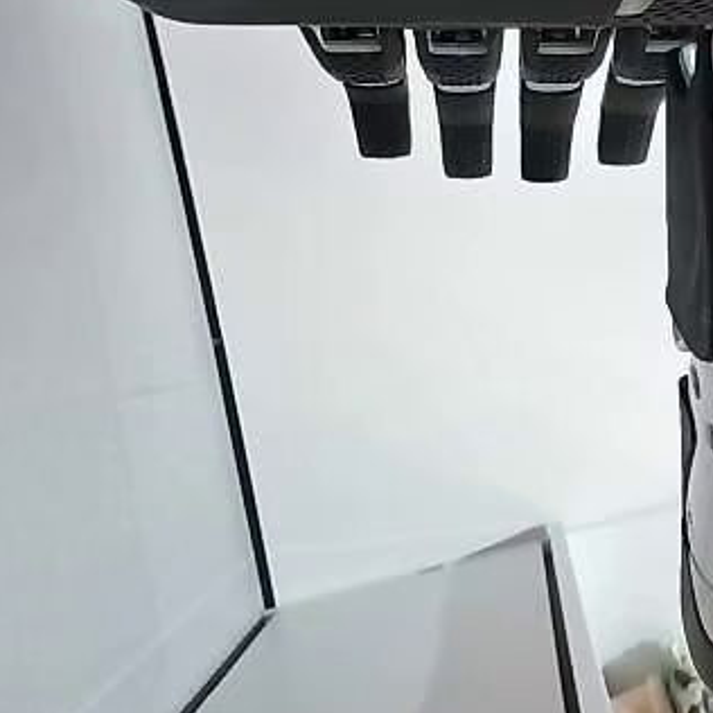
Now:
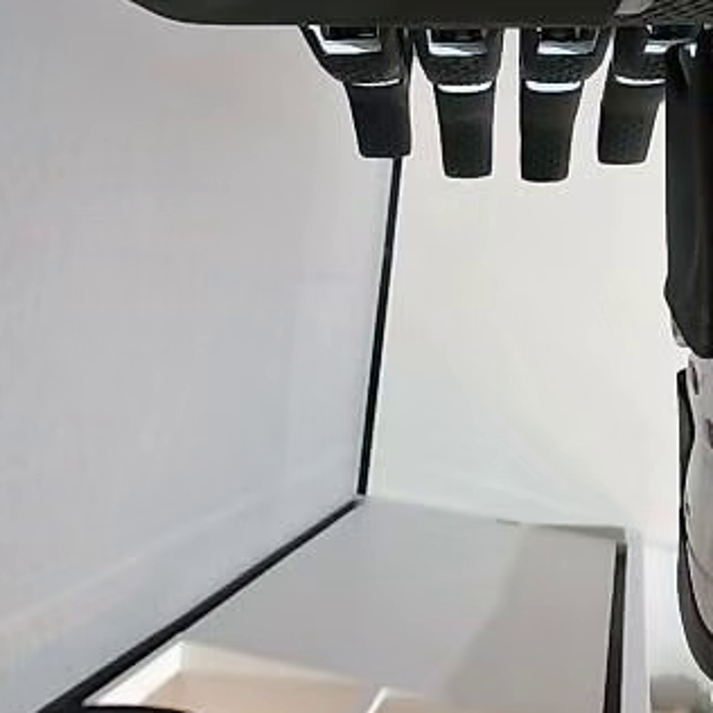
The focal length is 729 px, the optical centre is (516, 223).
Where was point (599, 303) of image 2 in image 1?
[449, 321]
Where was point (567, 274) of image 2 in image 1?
[409, 303]
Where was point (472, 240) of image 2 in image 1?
[303, 303]
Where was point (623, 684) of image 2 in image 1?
[577, 680]
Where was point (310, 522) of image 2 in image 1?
[215, 660]
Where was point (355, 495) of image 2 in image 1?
[263, 611]
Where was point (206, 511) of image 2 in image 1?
[78, 696]
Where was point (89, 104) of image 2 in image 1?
out of view
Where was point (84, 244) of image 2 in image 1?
out of view
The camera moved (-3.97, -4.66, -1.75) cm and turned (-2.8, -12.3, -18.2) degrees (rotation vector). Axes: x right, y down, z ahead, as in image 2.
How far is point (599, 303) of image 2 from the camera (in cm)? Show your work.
In image 1: (449, 321)
Lens distortion: small
With the camera's turn undone = (449, 321) rotated by (2.8, 12.3, 18.2) degrees = (582, 284)
Shift in y = 284 - 303 = -19 px
Pixels from centre = 284 - 223 = 61 px
Depth = (focal length * move down - pixels from centre * move ahead) / shift = (729 * (-4.66) - 61 * (-1.75)) / (-19) = (-3397.14 - (-106.75)) / (-19) = -3290.39 / (-19) = 173.2 cm
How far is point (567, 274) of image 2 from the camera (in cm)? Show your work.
In image 1: (409, 303)
Lens distortion: small
With the camera's turn undone = (409, 303) rotated by (2.8, 12.3, 18.2) degrees = (550, 255)
Shift in y = 255 - 274 = -19 px
Pixels from centre = 255 - 223 = 32 px
Depth = (focal length * move down - pixels from centre * move ahead) / shift = (729 * (-4.66) - 32 * (-1.75)) / (-19) = (-3397.14 - (-56)) / (-19) = -3341.14 / (-19) = 175.8 cm
